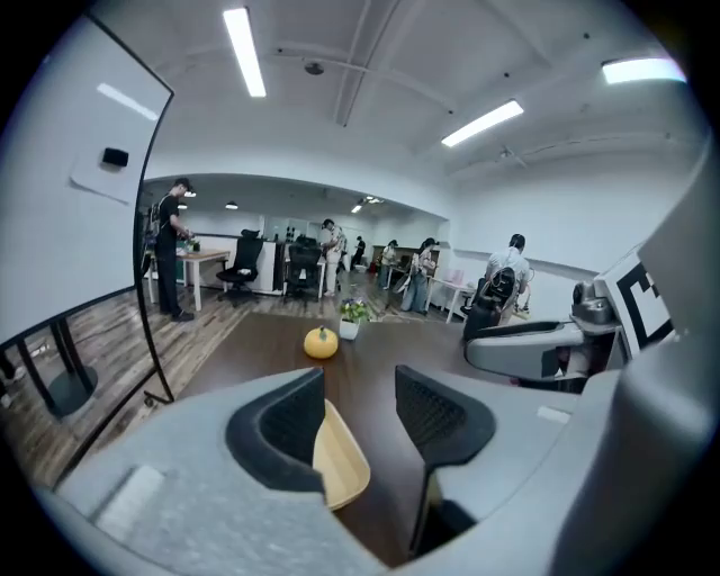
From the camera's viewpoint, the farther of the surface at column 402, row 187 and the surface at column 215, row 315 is the surface at column 402, row 187.
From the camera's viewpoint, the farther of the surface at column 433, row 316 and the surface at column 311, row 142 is the surface at column 433, row 316.
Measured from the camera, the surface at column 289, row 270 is 2.58 metres away.
